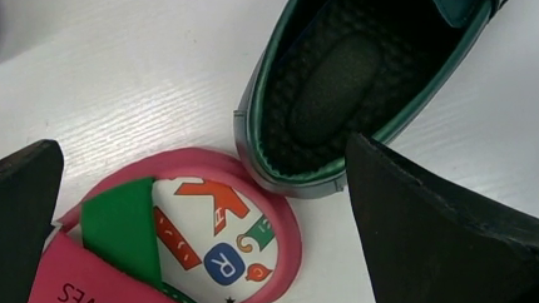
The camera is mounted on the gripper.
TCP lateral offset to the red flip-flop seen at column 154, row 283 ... Left by 2.8 centimeters.
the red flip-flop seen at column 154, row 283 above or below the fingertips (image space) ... Below.
